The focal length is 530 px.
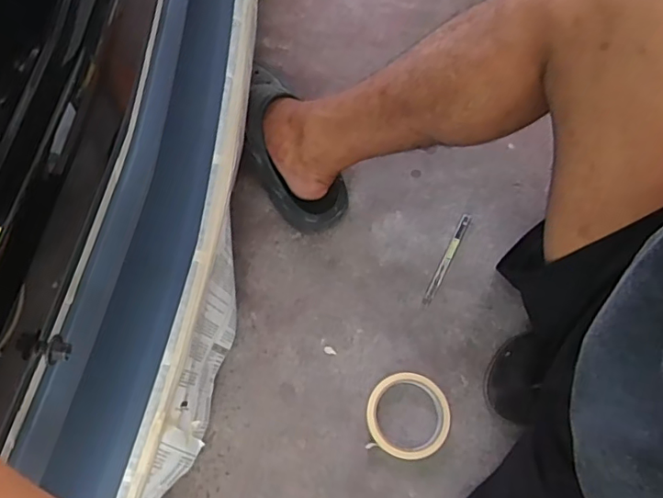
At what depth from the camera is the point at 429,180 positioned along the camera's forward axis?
0.74m

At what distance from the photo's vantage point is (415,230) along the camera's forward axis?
0.73 m

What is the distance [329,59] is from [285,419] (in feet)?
1.71

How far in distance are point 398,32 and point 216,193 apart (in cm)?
48.2

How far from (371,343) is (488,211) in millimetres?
244

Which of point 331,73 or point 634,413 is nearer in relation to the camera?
point 634,413

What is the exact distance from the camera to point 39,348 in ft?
0.82

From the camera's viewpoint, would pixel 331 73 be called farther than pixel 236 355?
Yes

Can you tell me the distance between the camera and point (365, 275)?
701 mm

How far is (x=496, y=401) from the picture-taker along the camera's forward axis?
0.64 metres

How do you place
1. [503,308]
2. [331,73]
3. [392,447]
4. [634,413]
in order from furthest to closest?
[331,73] > [503,308] > [392,447] > [634,413]

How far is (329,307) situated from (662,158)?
1.301 ft

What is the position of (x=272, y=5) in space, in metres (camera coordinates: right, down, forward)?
(-0.094, -0.387, 0.846)

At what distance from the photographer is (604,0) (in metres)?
0.42

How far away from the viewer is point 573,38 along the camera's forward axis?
45.1 cm

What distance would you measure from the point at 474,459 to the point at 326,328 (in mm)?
235

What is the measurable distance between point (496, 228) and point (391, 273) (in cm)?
15.8

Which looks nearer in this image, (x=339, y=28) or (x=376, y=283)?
(x=376, y=283)

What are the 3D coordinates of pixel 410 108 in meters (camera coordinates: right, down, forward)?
(0.082, -0.147, 0.557)

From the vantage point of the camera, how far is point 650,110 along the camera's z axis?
17.62 inches

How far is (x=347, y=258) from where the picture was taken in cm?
70.7

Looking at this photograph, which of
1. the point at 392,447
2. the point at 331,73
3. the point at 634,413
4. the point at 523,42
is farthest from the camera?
the point at 331,73

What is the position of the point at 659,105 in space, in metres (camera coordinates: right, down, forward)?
(0.274, -0.120, 0.444)
